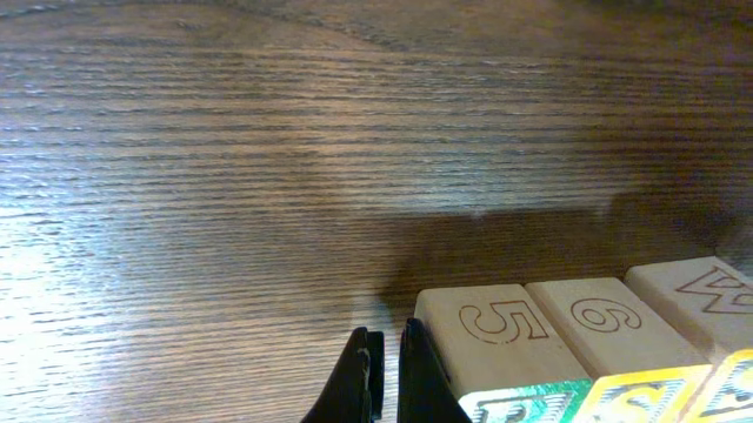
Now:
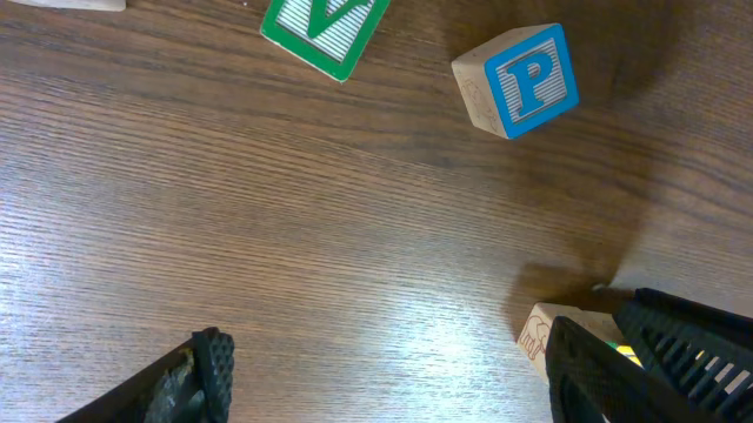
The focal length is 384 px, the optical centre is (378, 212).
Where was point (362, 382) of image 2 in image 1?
out of view
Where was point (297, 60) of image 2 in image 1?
out of view
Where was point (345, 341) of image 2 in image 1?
out of view
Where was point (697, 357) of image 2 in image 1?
out of view
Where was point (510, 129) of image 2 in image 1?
out of view
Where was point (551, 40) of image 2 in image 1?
out of view
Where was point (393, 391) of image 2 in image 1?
out of view
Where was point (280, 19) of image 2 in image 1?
out of view
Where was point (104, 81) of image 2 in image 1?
out of view
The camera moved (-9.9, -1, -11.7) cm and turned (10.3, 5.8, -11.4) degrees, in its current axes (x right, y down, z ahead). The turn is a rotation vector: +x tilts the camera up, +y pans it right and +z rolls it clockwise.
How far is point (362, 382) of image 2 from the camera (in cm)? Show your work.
In image 1: out of view, so can't triangulate
Depth ~ 21.0 cm
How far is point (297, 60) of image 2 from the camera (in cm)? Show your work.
In image 1: out of view, so can't triangulate
Depth ~ 14.5 cm
